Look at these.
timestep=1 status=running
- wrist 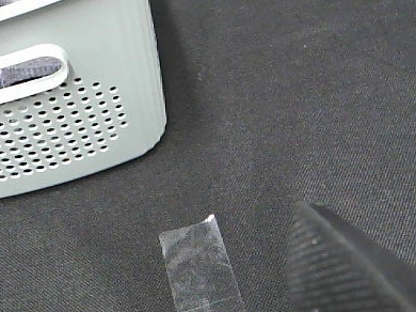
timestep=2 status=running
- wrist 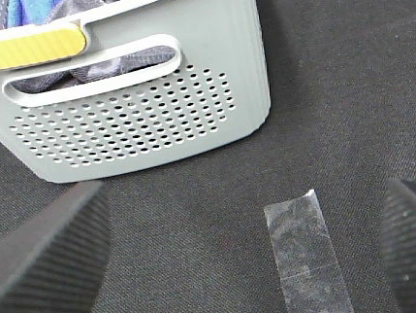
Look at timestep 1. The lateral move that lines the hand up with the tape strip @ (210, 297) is 5.2 cm to the right.
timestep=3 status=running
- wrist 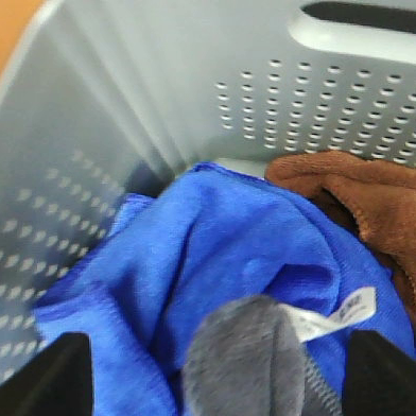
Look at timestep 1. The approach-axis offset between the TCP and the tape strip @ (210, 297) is 18.5 cm.
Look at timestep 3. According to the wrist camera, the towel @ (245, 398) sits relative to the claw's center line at 3.1 cm down.
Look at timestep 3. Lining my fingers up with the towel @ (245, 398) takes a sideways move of 0.9 cm to the right.
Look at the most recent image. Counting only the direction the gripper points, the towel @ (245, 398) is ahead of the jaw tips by 2.8 cm.
